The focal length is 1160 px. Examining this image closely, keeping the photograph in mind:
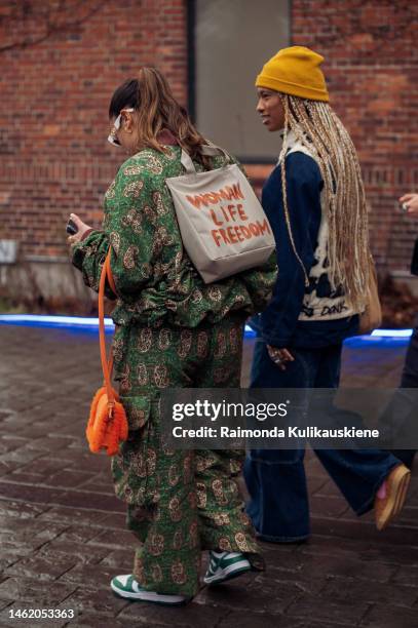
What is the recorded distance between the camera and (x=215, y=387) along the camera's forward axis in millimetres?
4281

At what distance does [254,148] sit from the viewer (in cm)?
1129

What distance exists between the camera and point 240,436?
444cm

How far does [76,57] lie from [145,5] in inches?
34.0

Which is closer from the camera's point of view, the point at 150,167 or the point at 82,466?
the point at 150,167

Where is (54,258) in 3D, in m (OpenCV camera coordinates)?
(-1.54, -0.56, 11.58)

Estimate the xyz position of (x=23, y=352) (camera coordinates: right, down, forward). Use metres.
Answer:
(-1.48, 0.31, 9.23)

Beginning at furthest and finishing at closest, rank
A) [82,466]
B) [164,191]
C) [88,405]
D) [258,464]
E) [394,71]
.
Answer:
[394,71]
[88,405]
[82,466]
[258,464]
[164,191]

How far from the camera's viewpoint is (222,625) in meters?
4.12

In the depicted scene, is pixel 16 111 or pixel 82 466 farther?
pixel 16 111

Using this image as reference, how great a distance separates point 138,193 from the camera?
4.01 metres

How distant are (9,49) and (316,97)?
743cm

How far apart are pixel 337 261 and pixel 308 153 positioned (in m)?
0.46

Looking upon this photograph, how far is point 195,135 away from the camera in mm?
4223

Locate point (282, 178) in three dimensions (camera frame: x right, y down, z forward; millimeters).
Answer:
(301, -554, 4723)

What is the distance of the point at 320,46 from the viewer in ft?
34.5

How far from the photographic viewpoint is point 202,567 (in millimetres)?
4664

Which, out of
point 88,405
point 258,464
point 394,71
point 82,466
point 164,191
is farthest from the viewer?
point 394,71

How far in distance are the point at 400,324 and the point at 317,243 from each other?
5.34 m

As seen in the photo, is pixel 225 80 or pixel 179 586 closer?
pixel 179 586

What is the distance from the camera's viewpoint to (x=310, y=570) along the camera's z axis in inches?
182

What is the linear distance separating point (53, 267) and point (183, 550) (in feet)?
24.9

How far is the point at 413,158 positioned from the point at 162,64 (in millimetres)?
2626
